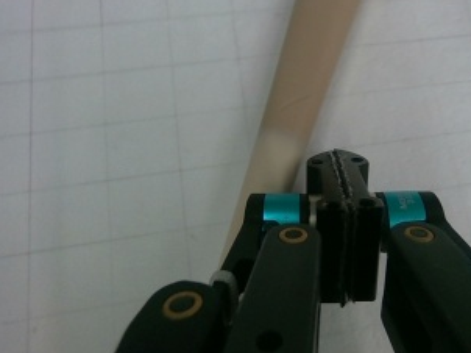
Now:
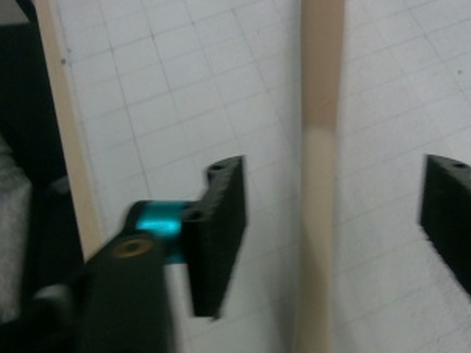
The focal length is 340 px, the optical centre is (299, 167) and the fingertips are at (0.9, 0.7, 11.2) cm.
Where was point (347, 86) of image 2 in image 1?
[348, 81]
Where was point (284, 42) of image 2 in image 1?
out of view
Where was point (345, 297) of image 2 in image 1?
out of view
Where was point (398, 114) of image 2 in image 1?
[409, 138]
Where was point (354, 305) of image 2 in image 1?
out of view
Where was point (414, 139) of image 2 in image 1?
[421, 179]
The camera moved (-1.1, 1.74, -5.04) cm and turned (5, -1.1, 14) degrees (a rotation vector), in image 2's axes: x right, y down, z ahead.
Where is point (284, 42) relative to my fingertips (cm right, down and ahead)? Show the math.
In image 1: out of view, so can't triangulate
Depth ≈ 18.6 cm
Right of the camera = (x - centre x) * depth / focal length = (284 - 299) * 18.6 / 340 = -0.8 cm
Down from the camera = (y - centre y) * depth / focal length = (42 - 167) * 18.6 / 340 = -6.8 cm
Offset = (right, down, depth) - fingertips = (-0.8, -6.8, 18.6) - (0.9, 0.7, 11.2) = (-1.7, -7.5, 7.4) cm
Between the fingers? no
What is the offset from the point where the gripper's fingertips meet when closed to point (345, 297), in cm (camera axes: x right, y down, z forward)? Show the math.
In image 1: out of view, so can't triangulate
Depth ≈ 14.2 cm
Right of the camera = (x - centre x) * depth / focal length = (345 - 299) * 14.2 / 340 = 1.9 cm
Down from the camera = (y - centre y) * depth / focal length = (297 - 167) * 14.2 / 340 = 5.4 cm
Offset = (right, down, depth) - fingertips = (1.9, 5.4, 14.2) - (0.9, 0.7, 11.2) = (1.0, 4.7, 3.0) cm
Between the fingers? no
